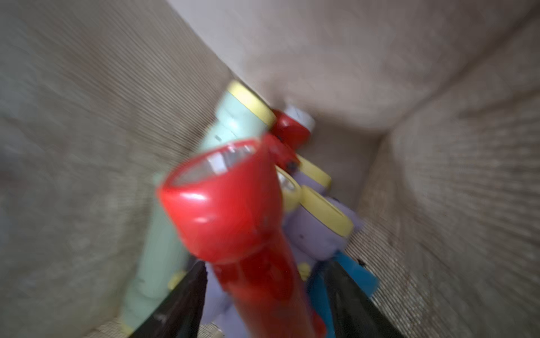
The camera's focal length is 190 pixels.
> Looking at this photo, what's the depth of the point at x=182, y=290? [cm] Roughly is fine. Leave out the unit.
7
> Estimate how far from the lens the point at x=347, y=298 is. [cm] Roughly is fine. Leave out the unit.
7
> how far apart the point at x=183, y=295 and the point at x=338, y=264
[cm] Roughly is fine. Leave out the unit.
7
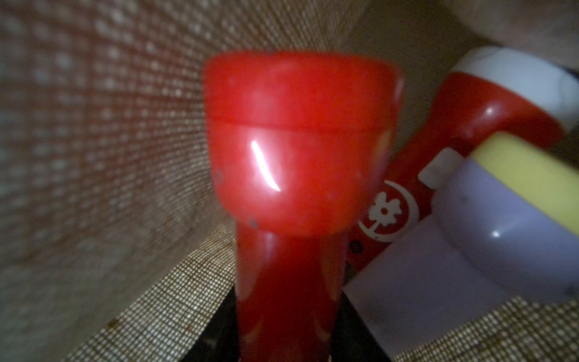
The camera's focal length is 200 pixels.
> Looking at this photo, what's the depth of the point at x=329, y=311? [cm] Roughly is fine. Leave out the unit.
7
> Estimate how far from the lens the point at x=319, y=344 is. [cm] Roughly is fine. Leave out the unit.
7
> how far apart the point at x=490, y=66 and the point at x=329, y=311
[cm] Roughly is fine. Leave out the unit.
12
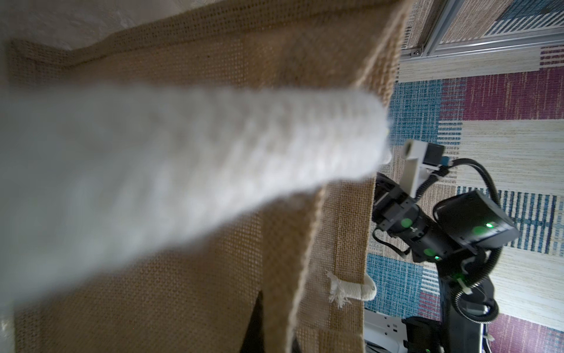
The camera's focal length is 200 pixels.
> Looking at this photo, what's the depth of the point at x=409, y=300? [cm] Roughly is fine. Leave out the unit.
73
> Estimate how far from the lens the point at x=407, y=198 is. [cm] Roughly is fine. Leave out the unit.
29
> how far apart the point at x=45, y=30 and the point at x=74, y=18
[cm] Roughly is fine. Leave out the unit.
2
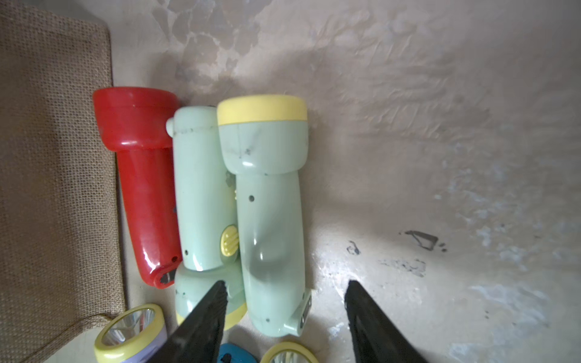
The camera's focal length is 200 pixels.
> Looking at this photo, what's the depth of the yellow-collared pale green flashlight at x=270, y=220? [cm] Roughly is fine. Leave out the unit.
10
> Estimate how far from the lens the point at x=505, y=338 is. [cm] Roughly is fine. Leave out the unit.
11
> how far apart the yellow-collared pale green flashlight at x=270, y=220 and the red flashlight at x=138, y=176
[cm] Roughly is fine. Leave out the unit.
9
